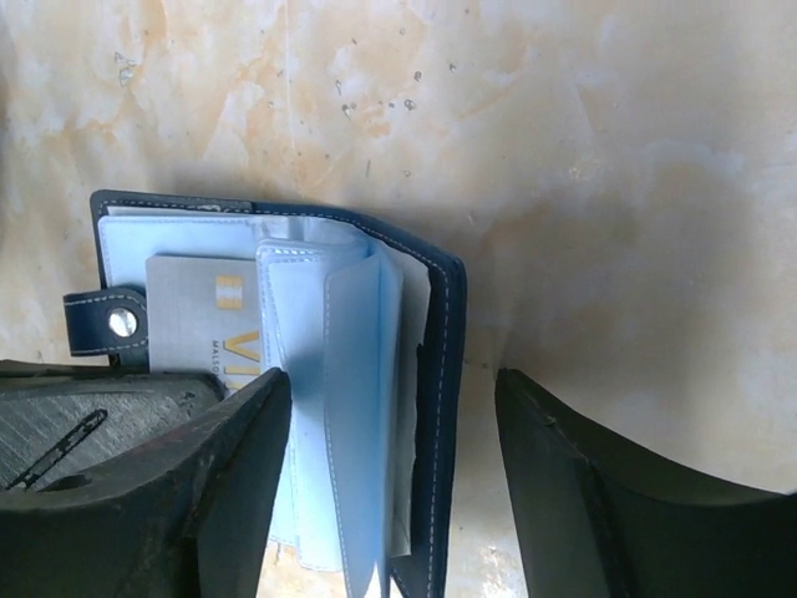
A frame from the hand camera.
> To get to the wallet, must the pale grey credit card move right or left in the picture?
right
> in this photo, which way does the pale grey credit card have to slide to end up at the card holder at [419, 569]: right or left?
right
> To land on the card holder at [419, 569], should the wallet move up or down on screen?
down
